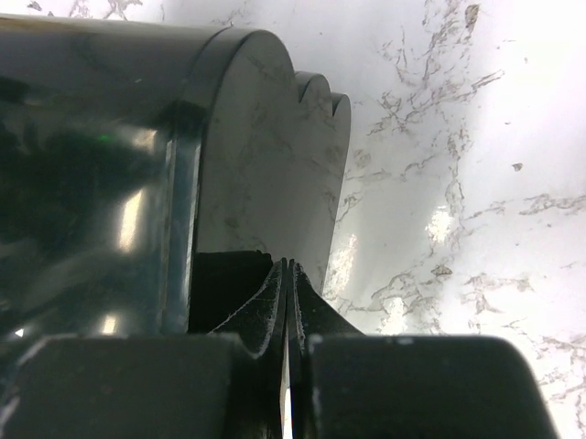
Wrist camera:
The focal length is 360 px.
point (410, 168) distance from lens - 10 in
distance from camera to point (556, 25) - 8 in
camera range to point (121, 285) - 4 in
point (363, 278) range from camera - 10 in
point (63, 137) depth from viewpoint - 4 in
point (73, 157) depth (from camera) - 4 in
